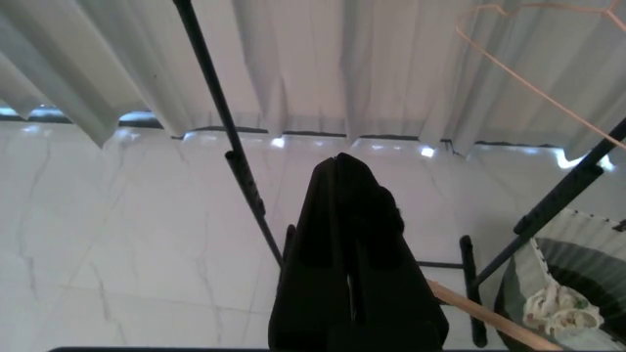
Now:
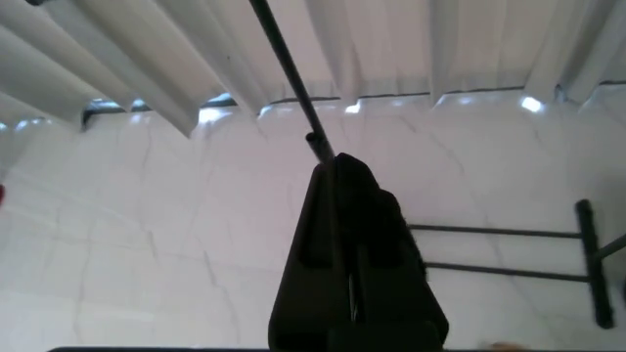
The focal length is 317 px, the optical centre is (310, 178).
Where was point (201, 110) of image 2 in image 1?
[118, 126]
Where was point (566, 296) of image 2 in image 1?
[452, 320]
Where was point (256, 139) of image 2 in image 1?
[176, 163]
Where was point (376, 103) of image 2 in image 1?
[299, 140]
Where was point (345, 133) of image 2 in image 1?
[268, 164]
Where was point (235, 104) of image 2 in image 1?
[157, 124]
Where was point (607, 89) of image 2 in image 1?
[482, 148]
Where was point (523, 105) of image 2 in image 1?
[423, 153]
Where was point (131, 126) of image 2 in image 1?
[25, 137]
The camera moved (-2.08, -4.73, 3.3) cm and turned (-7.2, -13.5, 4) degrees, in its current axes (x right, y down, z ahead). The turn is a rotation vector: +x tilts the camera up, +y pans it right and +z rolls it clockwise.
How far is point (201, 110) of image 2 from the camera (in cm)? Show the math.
Match in image 1: (118, 126)
Lens distortion: small
With the camera's turn undone = (118, 126) rotated by (7.2, 13.5, -4) degrees = (201, 102)
Shift in y = 102 - 110 = -8 px, too small to triangulate
Estimated depth ≈ 196.6 cm
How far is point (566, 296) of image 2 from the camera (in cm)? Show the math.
Match in image 1: (452, 320)
Lens distortion: small
With the camera's turn undone = (452, 320) rotated by (7.2, 13.5, -4) degrees = (554, 278)
Shift in y = 278 - 296 = -18 px
Pixels from centre = 278 - 178 = 100 px
Depth = (focal length × move down - pixels from centre × move ahead) / shift = (317 × (-4.73) - 100 × 3.3) / (-18) = (-1499.41 - 330) / (-18) = -1829.41 / (-18) = 101.6 cm
